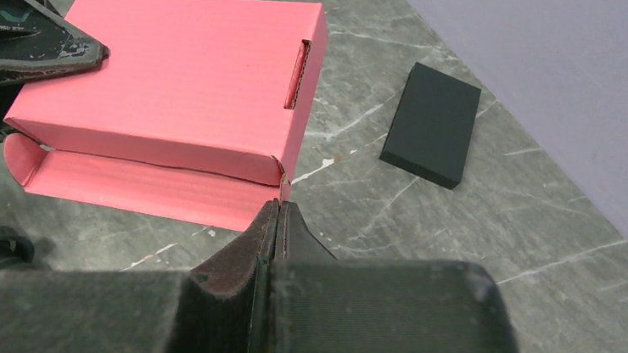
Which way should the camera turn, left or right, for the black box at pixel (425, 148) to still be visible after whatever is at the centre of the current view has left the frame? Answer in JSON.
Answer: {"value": "right"}
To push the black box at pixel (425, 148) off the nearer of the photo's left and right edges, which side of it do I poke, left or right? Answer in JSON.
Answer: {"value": "left"}
